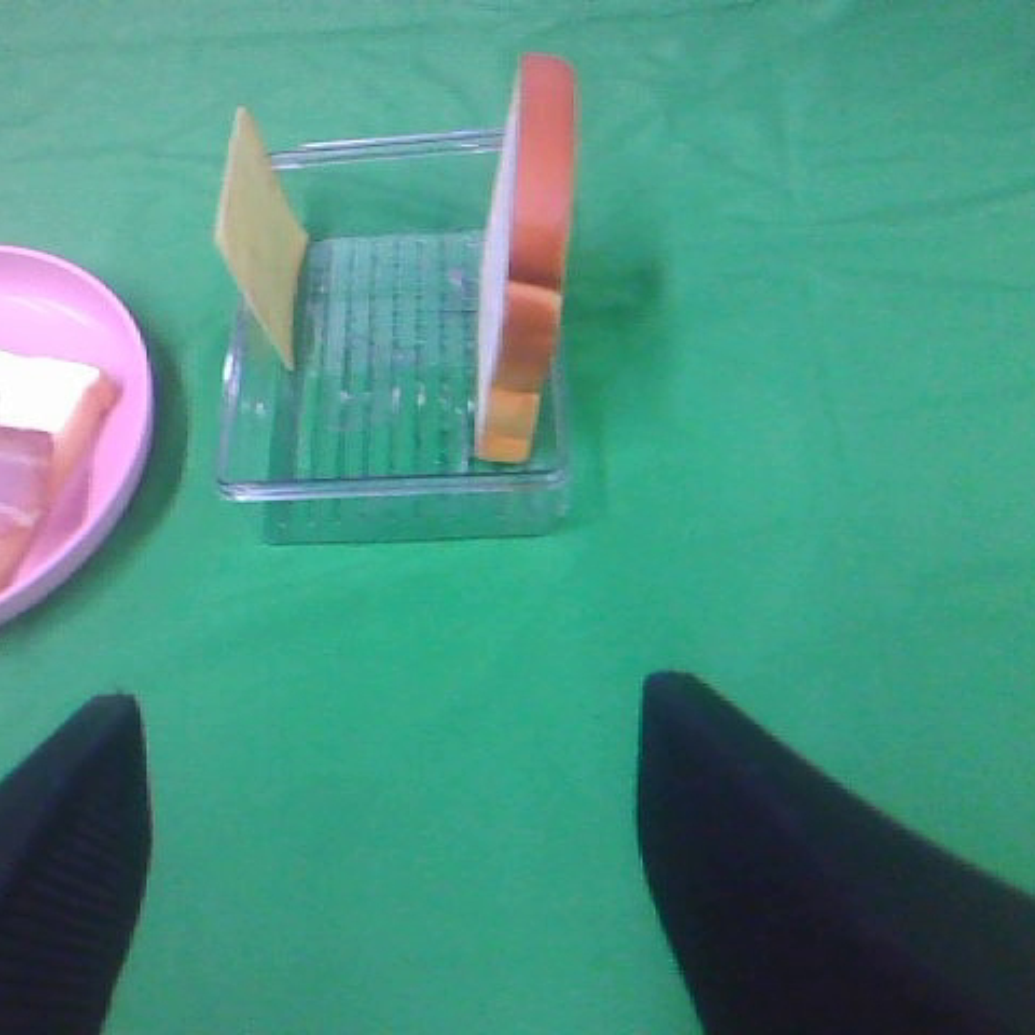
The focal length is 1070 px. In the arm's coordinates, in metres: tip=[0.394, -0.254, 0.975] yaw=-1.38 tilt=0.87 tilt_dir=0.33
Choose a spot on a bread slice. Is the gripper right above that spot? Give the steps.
Bread slice: pixel (531, 203)
Where the gripper would land: (487, 950)
Gap right in the image ~ 0.030 m
Gap up in the image ~ 0.208 m
Image right, in the arm's axes = (cos(yaw), sin(yaw)) = (cos(-1.38), sin(-1.38)) = (0.190, -0.982)
Image up, in the arm's axes = (-sin(yaw), cos(yaw)) = (0.982, 0.190)
Move = gap right * image right + gap up * image up = 0.030 * (0.190, -0.982) + 0.208 * (0.982, 0.190) = (0.210, 0.010) m
Target = tip + move = (0.394, -0.254) + (0.210, 0.010) = (0.604, -0.244) m
Distance to move = sqrt(0.210**2 + 0.010**2) = 0.210 m
Lined up (within 0.02 m)? 0.210 >= 0.02, so no
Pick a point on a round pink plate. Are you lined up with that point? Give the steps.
Round pink plate: pixel (18, 300)
Where the gripper would land: (487, 950)
Gap right in the image ~ -0.208 m
Gap up in the image ~ 0.289 m
Image right, in the arm's axes = (cos(yaw), sin(yaw)) = (cos(-1.38), sin(-1.38)) = (0.190, -0.982)
Image up, in the arm's axes = (-sin(yaw), cos(yaw)) = (0.982, 0.190)
Move = gap right * image right + gap up * image up = -0.208 * (0.190, -0.982) + 0.289 * (0.982, 0.190) = (0.244, 0.259) m
Target = tip + move = (0.394, -0.254) + (0.244, 0.259) = (0.638, 0.005) m
Distance to move = sqrt(0.244**2 + 0.259**2) = 0.356 m
Lined up (within 0.02 m)? 0.356 >= 0.02, so no
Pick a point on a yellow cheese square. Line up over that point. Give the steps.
Yellow cheese square: pixel (261, 242)
Where the gripper would land: (487, 950)
Gap right in the image ~ -0.082 m
Gap up in the image ~ 0.285 m
Image right, in the arm's axes = (cos(yaw), sin(yaw)) = (cos(-1.38), sin(-1.38)) = (0.190, -0.982)
Image up, in the arm's axes = (-sin(yaw), cos(yaw)) = (0.982, 0.190)
Move = gap right * image right + gap up * image up = -0.082 * (0.190, -0.982) + 0.285 * (0.982, 0.190) = (0.264, 0.135) m
Target = tip + move = (0.394, -0.254) + (0.264, 0.135) = (0.658, -0.119) m
Distance to move = sqrt(0.264**2 + 0.135**2) = 0.297 m
Already lined up (within 0.02 m)? 0.297 >= 0.02, so no
